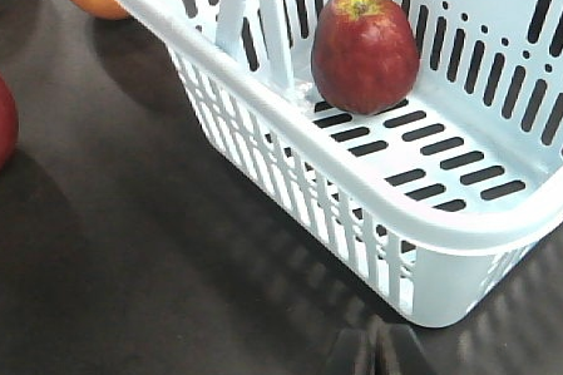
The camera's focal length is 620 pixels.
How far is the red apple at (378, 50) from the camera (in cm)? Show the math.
True size ≈ 6.9 cm
Edges: (312, 50), (416, 50)
Apparent size = 416 - 312 = 104 px
Depth = focal length · true size / apparent size = 620 · 6.9 / 104 = 41.1 cm
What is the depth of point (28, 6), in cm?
51.8
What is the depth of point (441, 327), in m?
0.360
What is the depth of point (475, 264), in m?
0.276
